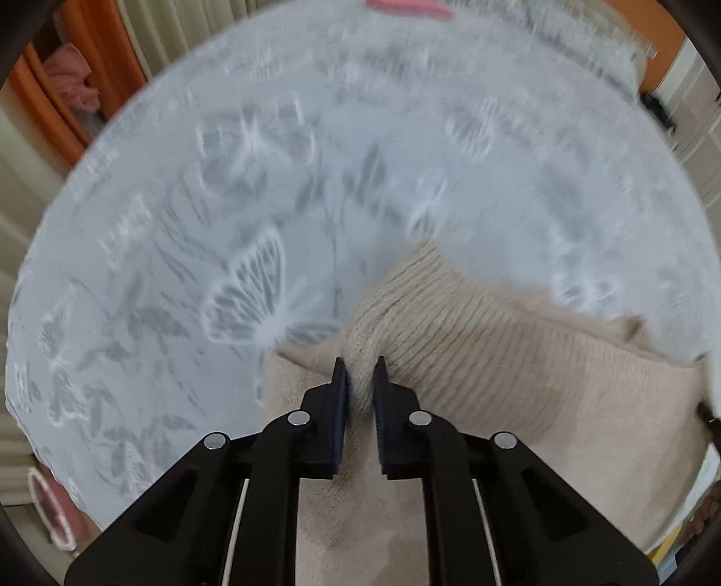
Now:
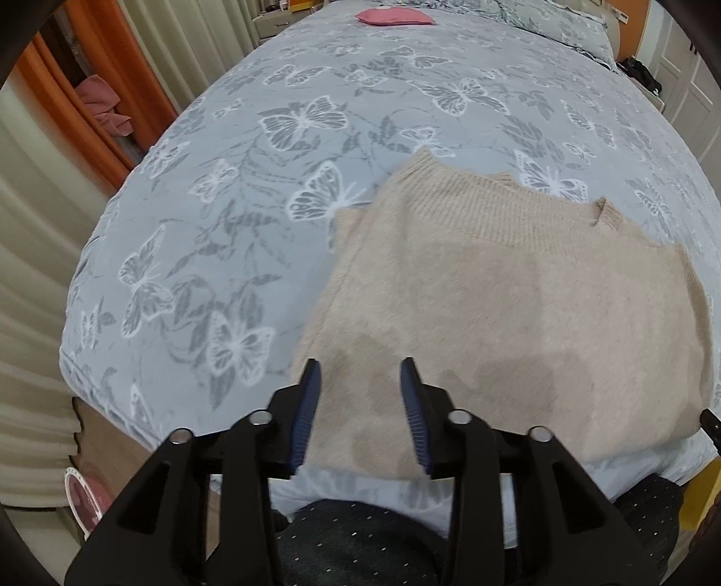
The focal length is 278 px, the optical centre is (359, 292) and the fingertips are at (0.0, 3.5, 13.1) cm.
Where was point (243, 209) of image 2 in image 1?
[149, 298]
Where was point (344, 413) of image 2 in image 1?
out of view
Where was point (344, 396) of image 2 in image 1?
out of view
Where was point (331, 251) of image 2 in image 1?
[260, 403]
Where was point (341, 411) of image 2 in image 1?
out of view
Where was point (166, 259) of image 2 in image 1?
[75, 343]
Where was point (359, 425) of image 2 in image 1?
out of view
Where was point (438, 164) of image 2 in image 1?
[444, 270]
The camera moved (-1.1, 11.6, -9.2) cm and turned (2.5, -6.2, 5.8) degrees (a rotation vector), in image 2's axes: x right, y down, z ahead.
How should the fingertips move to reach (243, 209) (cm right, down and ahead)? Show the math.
In image 1: (149, 298)
Lens distortion: too large to triangulate
Depth by eye: about 27.3 cm
Right of the camera: about -12.6 cm
Down from the camera: about -9.0 cm
From the fingertips = (right, down, depth) - fingertips = (-12.6, -9.0, 27.3) - (0.0, 3.5, 13.1) = (-12.6, -12.5, 14.2) cm
Between the fingers? no
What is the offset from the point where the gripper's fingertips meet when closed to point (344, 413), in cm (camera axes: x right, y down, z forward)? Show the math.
In image 1: out of view, so can't triangulate
Depth by eye: about 15.8 cm
Right of the camera: about -0.9 cm
Down from the camera: about 7.4 cm
From the fingertips = (right, down, depth) - fingertips = (-0.9, 7.4, 15.8) - (0.0, 3.5, 13.1) = (-0.9, 3.9, 2.7) cm
Between the fingers? no
